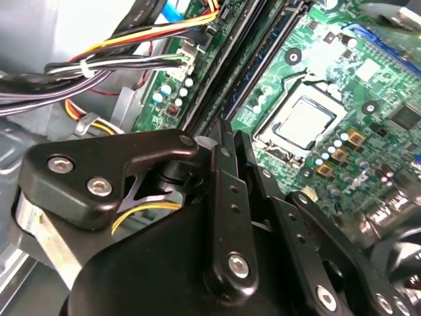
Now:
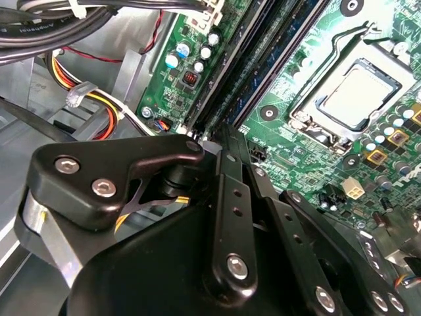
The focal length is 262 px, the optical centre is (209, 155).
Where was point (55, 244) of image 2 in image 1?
on the gripper
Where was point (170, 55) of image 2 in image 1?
[156, 93]
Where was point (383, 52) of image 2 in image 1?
[320, 91]
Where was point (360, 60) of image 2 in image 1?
[304, 97]
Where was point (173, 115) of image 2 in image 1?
hidden
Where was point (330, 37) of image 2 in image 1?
[279, 79]
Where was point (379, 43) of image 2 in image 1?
[316, 84]
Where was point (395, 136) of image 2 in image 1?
[336, 154]
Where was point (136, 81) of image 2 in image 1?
[130, 110]
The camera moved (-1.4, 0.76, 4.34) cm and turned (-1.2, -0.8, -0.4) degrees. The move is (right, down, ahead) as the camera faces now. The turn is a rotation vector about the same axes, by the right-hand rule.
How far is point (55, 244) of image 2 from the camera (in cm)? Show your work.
In image 1: it moves with the camera, so can't triangulate
Depth ≈ 7.2 cm
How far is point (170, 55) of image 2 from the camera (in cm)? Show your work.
In image 1: (156, 93)
Lens distortion: small
With the camera's turn undone = (156, 93) rotated by (1.2, 0.8, 0.4) degrees = (160, 87)
Parallax in y = 87 − 55 = 32 px
Pixels from centre = 87 − 155 = -68 px
Depth = (focal length × move down − pixels from centre × move ahead) ÷ parallax = (262 × 0.76 − (-68) × 4.34) ÷ 32 = (199.12 − (-295.12)) ÷ 32 = 494.24 ÷ 32 = 15.4 cm
